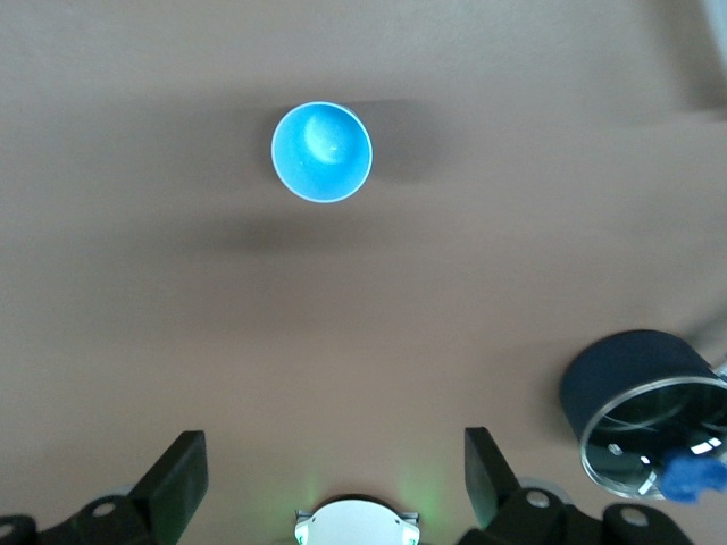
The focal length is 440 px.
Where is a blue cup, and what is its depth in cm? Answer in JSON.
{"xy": [322, 152], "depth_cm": 40.4}
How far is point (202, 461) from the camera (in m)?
0.148
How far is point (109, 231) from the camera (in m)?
0.461
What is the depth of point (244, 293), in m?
0.489
